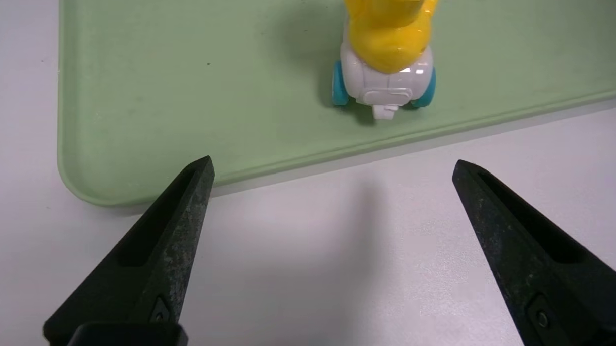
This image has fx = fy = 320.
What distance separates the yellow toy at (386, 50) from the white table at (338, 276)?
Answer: 11.6 centimetres
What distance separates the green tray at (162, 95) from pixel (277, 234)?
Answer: 11.5 centimetres
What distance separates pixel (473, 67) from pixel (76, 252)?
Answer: 26.0 centimetres
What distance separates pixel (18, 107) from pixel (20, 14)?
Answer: 7.5 centimetres
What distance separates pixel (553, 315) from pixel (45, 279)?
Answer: 22.4 centimetres
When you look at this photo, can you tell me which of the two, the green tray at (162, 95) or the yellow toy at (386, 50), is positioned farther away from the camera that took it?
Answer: The green tray
